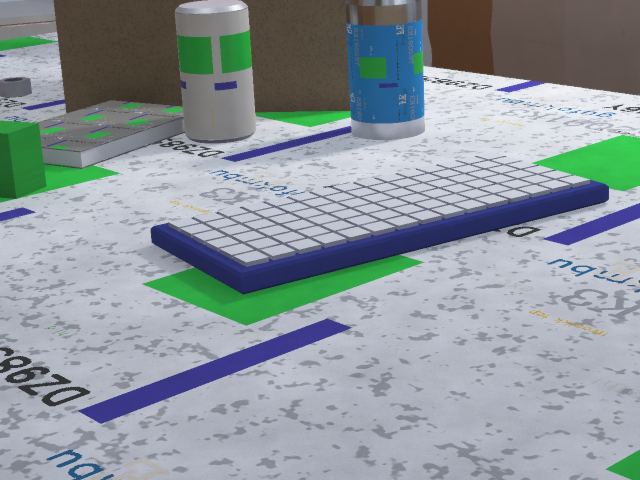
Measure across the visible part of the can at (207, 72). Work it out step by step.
Actual size ≈ 6.5 cm
Endpoints: (180, 74), (251, 69)
Size in the image = √((251 - 180)² + (74 - 69)²) = 71 px
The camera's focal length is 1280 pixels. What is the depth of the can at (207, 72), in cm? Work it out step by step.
Distance = focal length · actual size / size in the image = 1280 · 6.5 / 71 = 117.2 cm
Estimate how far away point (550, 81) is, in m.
1.576
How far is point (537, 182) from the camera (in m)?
0.917
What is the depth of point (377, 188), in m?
0.924
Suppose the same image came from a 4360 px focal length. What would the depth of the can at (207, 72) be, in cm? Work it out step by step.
Distance = focal length · actual size / size in the image = 4360 · 6.5 / 71 = 399.2 cm
